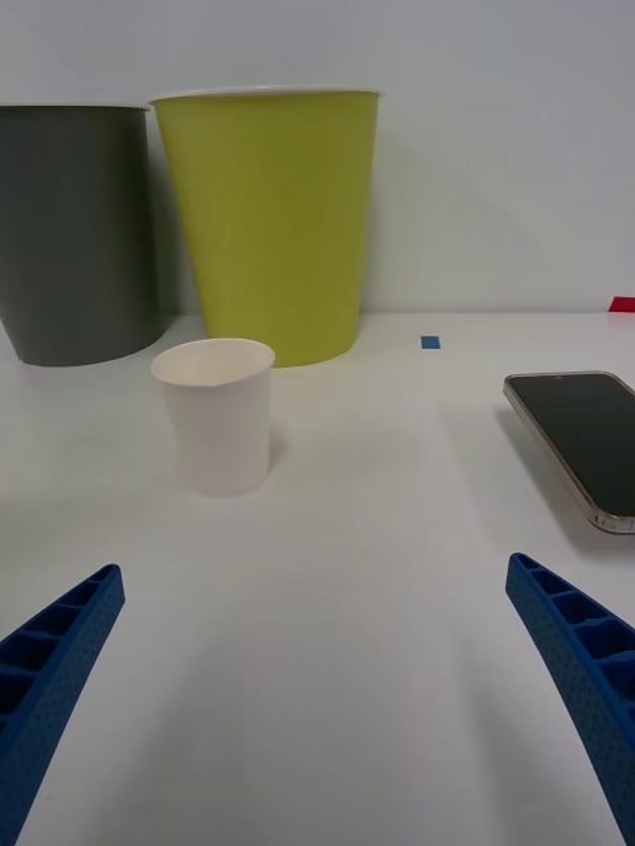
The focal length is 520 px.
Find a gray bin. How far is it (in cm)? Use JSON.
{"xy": [73, 231], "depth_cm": 46.1}
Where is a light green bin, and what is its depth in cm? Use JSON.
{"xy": [271, 218], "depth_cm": 43.0}
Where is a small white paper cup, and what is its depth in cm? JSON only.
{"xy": [216, 413], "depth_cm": 28.6}
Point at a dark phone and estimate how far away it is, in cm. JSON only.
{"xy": [582, 443], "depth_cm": 29.5}
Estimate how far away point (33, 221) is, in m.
0.447
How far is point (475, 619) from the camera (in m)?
0.237
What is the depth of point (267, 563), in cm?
27.2
